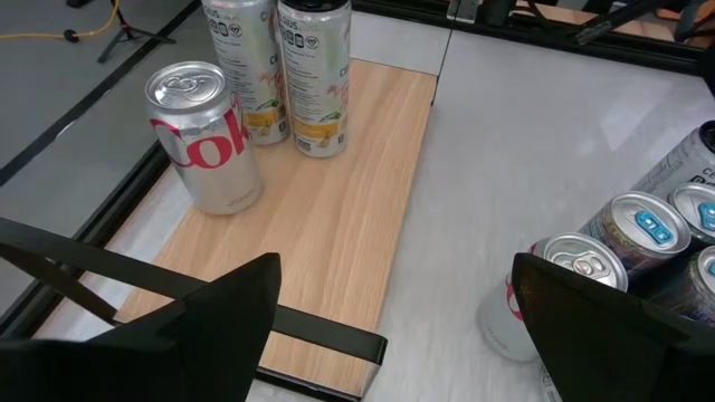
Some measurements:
The distance from the camera to the surface at (x=450, y=268) comes out to 0.363 meters.
In this image, the depth of the surface at (x=193, y=41) is roughly 2.068 meters.
From the viewpoint of this photo, the surface at (x=197, y=190) is 0.299 meters away.
The surface at (x=454, y=204) is at a depth of 0.414 meters.
The direct distance between the surface at (x=304, y=197) and the surface at (x=454, y=204) works out to 0.174 meters.
The z-distance from the camera to the surface at (x=304, y=197) is 0.349 meters.
Seen from the camera, the surface at (x=571, y=72) lies at a depth of 0.591 meters.
